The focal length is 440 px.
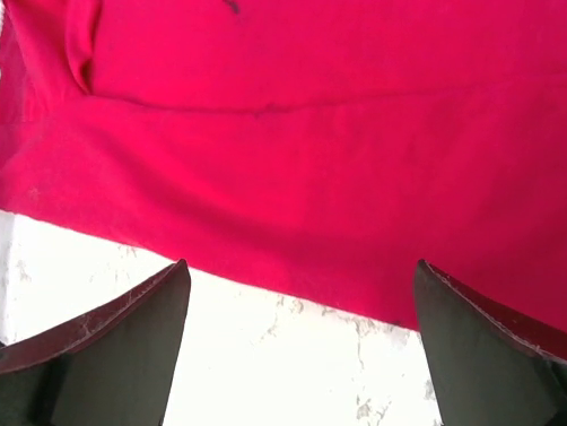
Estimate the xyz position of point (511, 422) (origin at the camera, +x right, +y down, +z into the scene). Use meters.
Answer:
(0.042, 0.038, 0.078)

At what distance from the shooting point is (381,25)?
0.658 ft

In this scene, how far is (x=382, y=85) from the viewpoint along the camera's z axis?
0.198 m

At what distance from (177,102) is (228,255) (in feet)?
0.371

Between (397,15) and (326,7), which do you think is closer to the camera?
(397,15)

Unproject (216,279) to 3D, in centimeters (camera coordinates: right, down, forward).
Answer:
(-3.9, 3.9, 26.0)

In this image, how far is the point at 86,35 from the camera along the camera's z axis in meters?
0.376

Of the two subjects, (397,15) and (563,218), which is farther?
(397,15)

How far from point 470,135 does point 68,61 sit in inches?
13.98

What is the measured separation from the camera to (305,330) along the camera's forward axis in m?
0.217

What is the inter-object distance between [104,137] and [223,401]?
8.55 inches

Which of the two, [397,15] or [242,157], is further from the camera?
[242,157]

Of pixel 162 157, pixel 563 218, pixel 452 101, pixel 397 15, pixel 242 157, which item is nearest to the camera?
pixel 563 218

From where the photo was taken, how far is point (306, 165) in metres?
0.220

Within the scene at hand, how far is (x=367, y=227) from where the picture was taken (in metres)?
0.195

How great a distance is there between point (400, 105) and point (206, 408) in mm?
198

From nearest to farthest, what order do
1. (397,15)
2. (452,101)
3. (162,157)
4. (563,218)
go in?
(563,218)
(452,101)
(397,15)
(162,157)

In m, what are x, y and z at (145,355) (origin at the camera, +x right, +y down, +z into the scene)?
(-0.034, 0.035, 0.110)

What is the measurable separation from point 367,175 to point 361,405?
4.03 inches

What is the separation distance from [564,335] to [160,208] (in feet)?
0.821

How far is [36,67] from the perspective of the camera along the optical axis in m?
0.412

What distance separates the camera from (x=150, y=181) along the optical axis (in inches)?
11.92

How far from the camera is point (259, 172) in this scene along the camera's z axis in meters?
0.241
